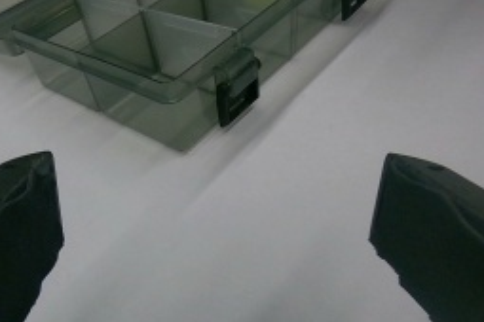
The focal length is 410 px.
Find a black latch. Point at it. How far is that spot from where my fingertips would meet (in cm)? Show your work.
Where the fingertips would meet: at (227, 216), depth ~ 11.2 cm
Black latch: at (238, 71), depth ~ 18.6 cm
Ahead = object depth - fingertip depth = 18.6 - 11.2 = 7.4 cm
Right of the fingertips ~ 1.2 cm
Down from the fingertips ~ -6.2 cm
Straight-line distance = sqrt(ahead**2 + right**2 + down**2) = sqrt(7.4**2 + 1.2**2 + (-6.2)**2) = 9.7 cm
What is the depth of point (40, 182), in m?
0.09
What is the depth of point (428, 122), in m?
0.19
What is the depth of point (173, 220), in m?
0.17
